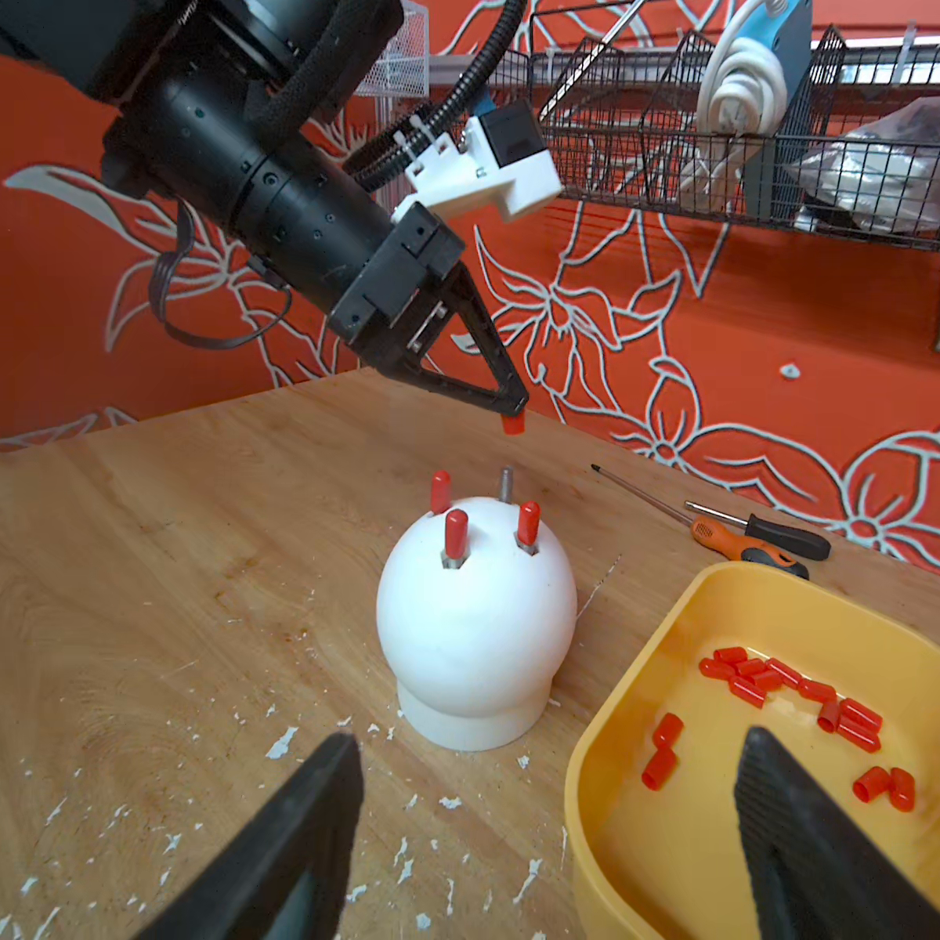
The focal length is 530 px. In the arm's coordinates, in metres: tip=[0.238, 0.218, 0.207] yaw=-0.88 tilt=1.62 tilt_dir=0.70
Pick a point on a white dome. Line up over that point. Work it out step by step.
White dome: pixel (477, 609)
Going straight down, the gripper lands: below the picture
Gap right in the picture ~ -0.030 m
Gap up in the picture ~ 0.152 m
Picture right, in the arm's axes = (cos(yaw), sin(yaw)) = (cos(-0.88), sin(-0.88)) = (0.637, -0.771)
Picture up, in the arm's axes = (-sin(yaw), cos(yaw)) = (0.771, 0.637)
Move = gap right * picture right + gap up * picture up = -0.030 * (0.637, -0.771) + 0.152 * (0.771, 0.637) = (0.098, 0.120) m
Goal = tip + move = (0.238, 0.218) + (0.098, 0.120) = (0.336, 0.338) m
Distance to move = sqrt(0.098**2 + 0.120**2) = 0.155 m
Lined up already (within 0.02 m)? 0.155 >= 0.02, so no
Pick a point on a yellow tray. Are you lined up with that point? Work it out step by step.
Yellow tray: pixel (700, 788)
Going straight down, the gripper lands: below the picture
Gap right in the picture ~ 0.104 m
Gap up in the picture ~ 0.138 m
Picture right, in the arm's axes = (cos(yaw), sin(yaw)) = (cos(-0.88), sin(-0.88)) = (0.637, -0.771)
Picture up, in the arm's axes = (-sin(yaw), cos(yaw)) = (0.771, 0.637)
Move = gap right * picture right + gap up * picture up = 0.104 * (0.637, -0.771) + 0.138 * (0.771, 0.637) = (0.173, 0.008) m
Goal = tip + move = (0.238, 0.218) + (0.173, 0.008) = (0.411, 0.226) m
Distance to move = sqrt(0.173**2 + 0.008**2) = 0.173 m
Lined up (within 0.02 m)? 0.173 >= 0.02, so no
